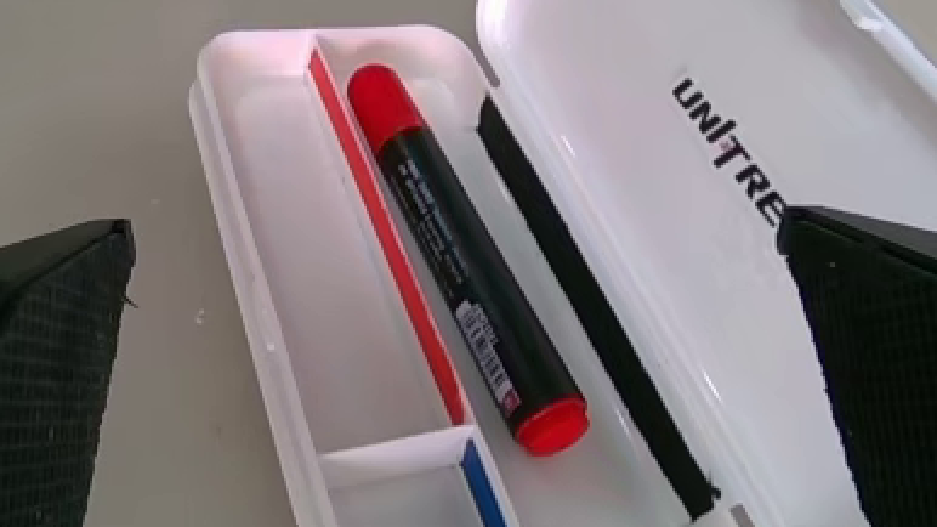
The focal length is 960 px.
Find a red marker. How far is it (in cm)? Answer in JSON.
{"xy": [540, 404], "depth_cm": 21.2}
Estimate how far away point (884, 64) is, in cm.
19.6
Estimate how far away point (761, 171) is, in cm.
21.9
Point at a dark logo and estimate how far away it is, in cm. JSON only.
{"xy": [719, 132], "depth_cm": 22.9}
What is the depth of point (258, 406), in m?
0.224
